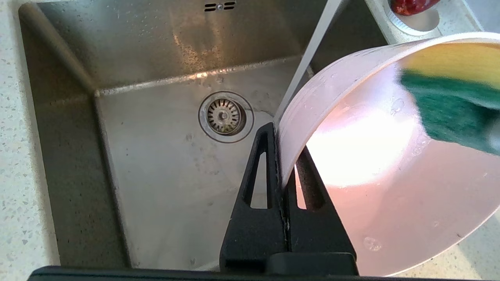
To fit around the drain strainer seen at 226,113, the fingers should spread 11.5 cm.
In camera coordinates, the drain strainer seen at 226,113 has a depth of 53.7 cm.
